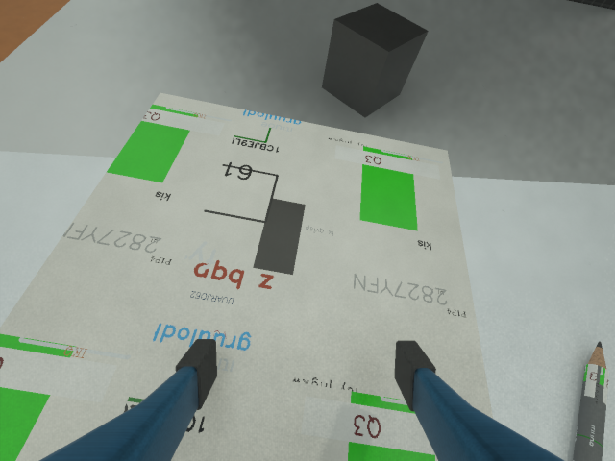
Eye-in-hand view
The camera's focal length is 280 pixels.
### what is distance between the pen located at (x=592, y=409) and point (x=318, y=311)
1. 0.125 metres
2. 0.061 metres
1

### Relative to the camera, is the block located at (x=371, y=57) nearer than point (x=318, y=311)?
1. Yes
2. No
2

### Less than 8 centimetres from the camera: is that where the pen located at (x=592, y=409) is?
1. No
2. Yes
1

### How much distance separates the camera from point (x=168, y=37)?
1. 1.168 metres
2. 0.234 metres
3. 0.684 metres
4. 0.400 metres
2

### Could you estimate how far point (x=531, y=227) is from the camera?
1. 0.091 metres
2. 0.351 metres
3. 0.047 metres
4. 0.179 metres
4

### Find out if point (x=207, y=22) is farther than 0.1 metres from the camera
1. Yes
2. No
1

